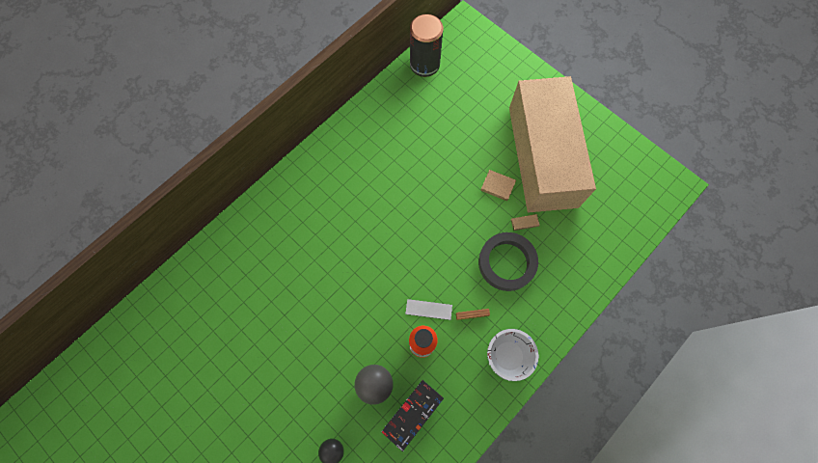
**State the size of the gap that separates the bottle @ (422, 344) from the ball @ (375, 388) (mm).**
53

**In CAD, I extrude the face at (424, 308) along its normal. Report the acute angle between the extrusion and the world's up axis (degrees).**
0

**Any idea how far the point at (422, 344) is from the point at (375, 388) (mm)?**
109

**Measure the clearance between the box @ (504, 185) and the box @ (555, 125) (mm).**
14

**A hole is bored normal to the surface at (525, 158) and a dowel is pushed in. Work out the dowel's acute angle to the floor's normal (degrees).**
90

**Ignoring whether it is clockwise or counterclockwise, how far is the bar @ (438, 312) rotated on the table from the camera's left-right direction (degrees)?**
7

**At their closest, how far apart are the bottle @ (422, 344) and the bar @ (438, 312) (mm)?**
26

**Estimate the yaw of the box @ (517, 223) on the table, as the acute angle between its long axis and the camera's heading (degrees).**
80

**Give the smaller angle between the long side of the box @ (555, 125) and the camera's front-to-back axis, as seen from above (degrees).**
5

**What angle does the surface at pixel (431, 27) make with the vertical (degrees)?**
90

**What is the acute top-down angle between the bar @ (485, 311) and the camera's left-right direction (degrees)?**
7

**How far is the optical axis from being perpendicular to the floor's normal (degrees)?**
72

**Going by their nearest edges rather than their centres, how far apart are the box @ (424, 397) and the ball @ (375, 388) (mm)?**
26

